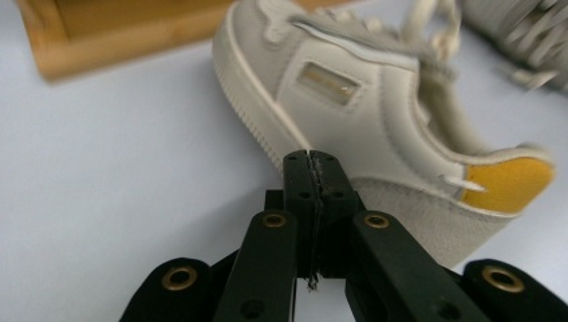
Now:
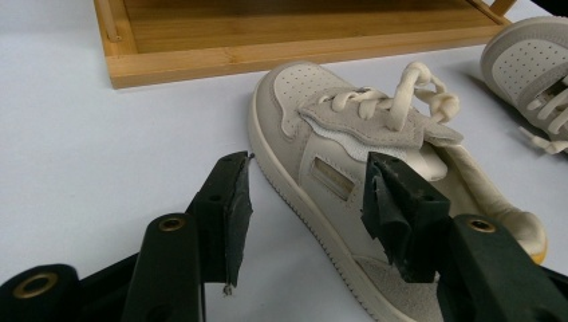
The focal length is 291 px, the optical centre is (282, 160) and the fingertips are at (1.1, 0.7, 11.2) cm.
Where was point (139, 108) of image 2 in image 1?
[79, 101]
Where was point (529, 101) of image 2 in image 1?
[510, 31]
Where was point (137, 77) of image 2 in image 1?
[71, 67]
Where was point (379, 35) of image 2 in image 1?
out of view
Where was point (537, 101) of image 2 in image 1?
[519, 30]
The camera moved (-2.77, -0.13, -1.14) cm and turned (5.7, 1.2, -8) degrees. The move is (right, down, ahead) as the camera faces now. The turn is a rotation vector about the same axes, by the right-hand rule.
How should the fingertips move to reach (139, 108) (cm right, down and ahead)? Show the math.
Same point in image 1: (79, 101)
Lens distortion: small
Without the rotation = (79, 101) rotated by (-5.7, -1.2, 8) degrees = (82, 102)
Shift in x = 82 - 139 = -57 px
Pixels from centre = 82 - 282 = -200 px
Depth = (focal length * move right - pixels from centre * move ahead) / shift = (291 * (-2.77) - (-200) * (-1.14)) / (-57) = (-806.07 - 228) / (-57) = -1034.07 / (-57) = 18.1 cm
Right of the camera = (x - centre x) * depth / focal length = (139 - 282) * 18.1 / 291 = -8.9 cm
Down from the camera = (y - centre y) * depth / focal length = (108 - 160) * 18.1 / 291 = -3.2 cm
Offset = (right, down, depth) - fingertips = (-8.9, -3.2, 18.1) - (1.1, 0.7, 11.2) = (-10.0, -3.9, 6.9) cm
Between the fingers? no
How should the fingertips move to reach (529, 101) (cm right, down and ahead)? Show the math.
Same point in image 1: (510, 31)
Lens distortion: small
Without the rotation = (510, 31) rotated by (-5.7, -1.2, 8) degrees = (506, 96)
Shift in x = 506 - 529 = -23 px
Pixels from centre = 506 - 282 = 224 px
Depth = (focal length * move right - pixels from centre * move ahead) / shift = (291 * (-2.77) - 224 * (-1.14)) / (-23) = (-806.07 - (-255.36)) / (-23) = -550.71 / (-23) = 23.9 cm
Right of the camera: about 20.5 cm
Down from the camera: about -4.9 cm
Offset = (right, down, depth) - fingertips = (20.5, -4.9, 23.9) - (1.1, 0.7, 11.2) = (19.4, -5.6, 12.7) cm
Between the fingers? no
